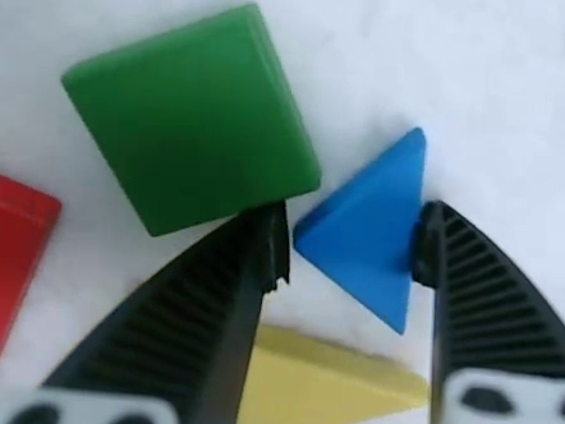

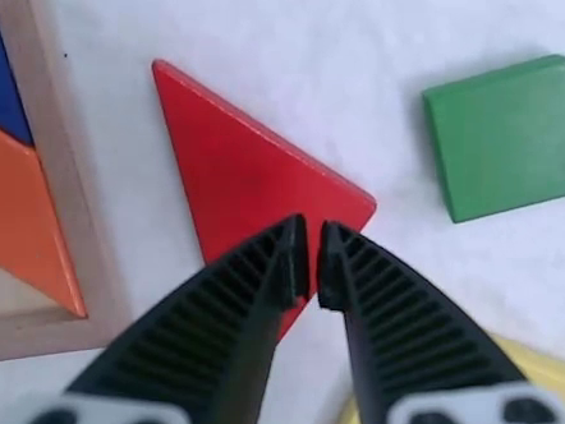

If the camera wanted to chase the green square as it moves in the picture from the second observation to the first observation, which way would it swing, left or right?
Left.
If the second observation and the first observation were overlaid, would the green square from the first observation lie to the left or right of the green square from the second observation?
Left.
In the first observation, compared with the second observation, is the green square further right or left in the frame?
Left.
